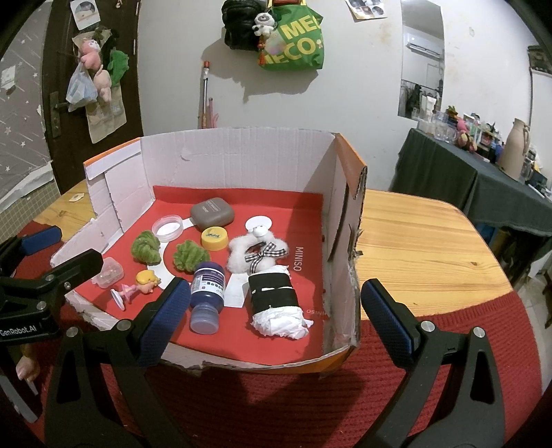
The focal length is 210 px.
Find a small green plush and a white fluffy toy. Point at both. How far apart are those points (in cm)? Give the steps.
Small green plush: pixel (188, 255), depth: about 17.5 cm
White fluffy toy: pixel (242, 262), depth: about 18.1 cm
Gap across the image: about 4.8 cm
Depth gap = 18.1 - 17.5 = 0.6 cm
Distance = sqrt(gap across the image^2 + depth gap^2) = sqrt(4.8^2 + 0.6^2) = 4.8 cm
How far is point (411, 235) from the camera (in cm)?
21.1
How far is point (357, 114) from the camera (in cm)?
102.4
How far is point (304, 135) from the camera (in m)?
0.230
